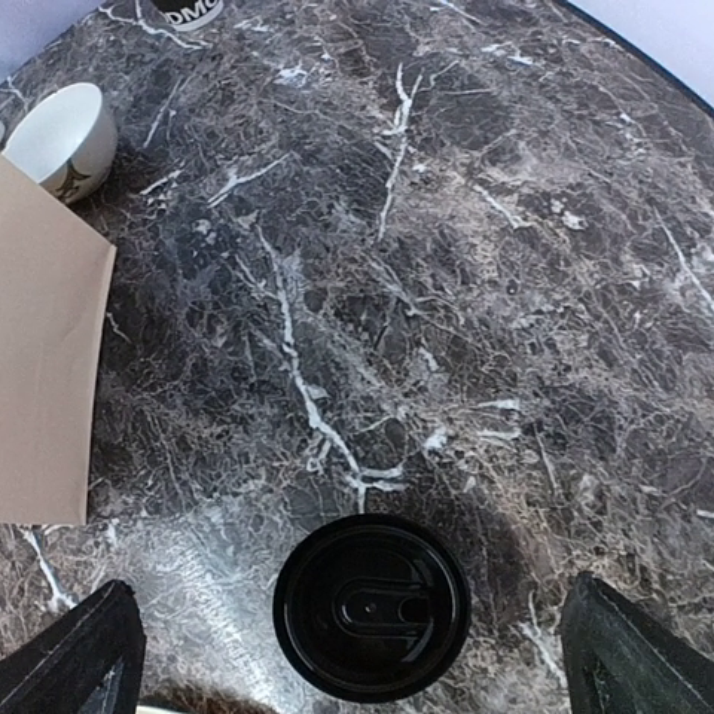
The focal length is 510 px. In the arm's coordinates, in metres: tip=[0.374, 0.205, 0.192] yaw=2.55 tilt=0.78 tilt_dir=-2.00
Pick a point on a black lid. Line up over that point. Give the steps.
Black lid: at (371, 598)
Where the gripper would land: (406, 562)
Error right in the picture: about -0.017 m
Error up in the picture: about -0.018 m
Picture right, in the arm's axes = (cos(yaw), sin(yaw)) = (cos(2.55), sin(2.55)) = (-0.830, 0.558)
Picture up, in the arm's axes = (-sin(yaw), cos(yaw)) = (-0.558, -0.830)
Move = error right * picture right + error up * picture up = -0.017 * (-0.830, 0.558) + (-0.018) * (-0.558, -0.830) = (0.024, 0.005) m
Target = tip + move = (0.374, 0.205) + (0.024, 0.005) = (0.398, 0.210) m
Distance to move = sqrt(0.024^2 + 0.005^2) = 0.025 m
Already lined up (within 0.02 m)? 0.025 >= 0.02, so no
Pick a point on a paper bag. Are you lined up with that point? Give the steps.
Paper bag: at (0, 275)
Where the gripper would land: (406, 562)
Error right in the picture: about -0.218 m
Error up in the picture: about 0.144 m
Picture right, in the arm's axes = (cos(yaw), sin(yaw)) = (cos(2.55), sin(2.55)) = (-0.830, 0.558)
Picture up, in the arm's axes = (-sin(yaw), cos(yaw)) = (-0.558, -0.830)
Move = error right * picture right + error up * picture up = -0.218 * (-0.830, 0.558) + 0.144 * (-0.558, -0.830) = (0.101, -0.241) m
Target = tip + move = (0.374, 0.205) + (0.101, -0.241) = (0.475, -0.036) m
Distance to move = sqrt(0.101^2 + (-0.241)^2) = 0.261 m
Lined up (within 0.02 m)? 0.261 >= 0.02, so no
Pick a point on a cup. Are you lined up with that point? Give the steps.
Cup: at (63, 145)
Where the gripper would land: (406, 562)
Error right in the picture: about -0.252 m
Error up in the picture: about 0.289 m
Picture right, in the arm's axes = (cos(yaw), sin(yaw)) = (cos(2.55), sin(2.55)) = (-0.830, 0.558)
Picture up, in the arm's axes = (-sin(yaw), cos(yaw)) = (-0.558, -0.830)
Move = error right * picture right + error up * picture up = -0.252 * (-0.830, 0.558) + 0.289 * (-0.558, -0.830) = (0.048, -0.380) m
Target = tip + move = (0.374, 0.205) + (0.048, -0.380) = (0.422, -0.175) m
Distance to move = sqrt(0.048^2 + (-0.380)^2) = 0.383 m
Lined up (within 0.02 m)? 0.383 >= 0.02, so no
